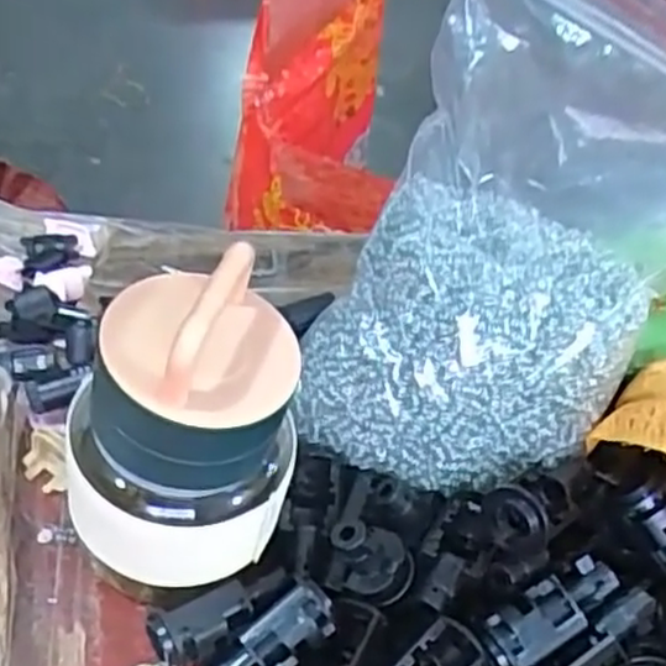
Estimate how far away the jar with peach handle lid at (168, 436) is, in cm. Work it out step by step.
Opposite edges: (182, 270), (182, 590)
True size ≈ 10.3 cm
Size in pixels = 590 - 270 = 320 px
Focal length ≈ 870 px
Depth = focal length * true size / size in pixels = 870 * 10.3 / 320 = 28.0 cm
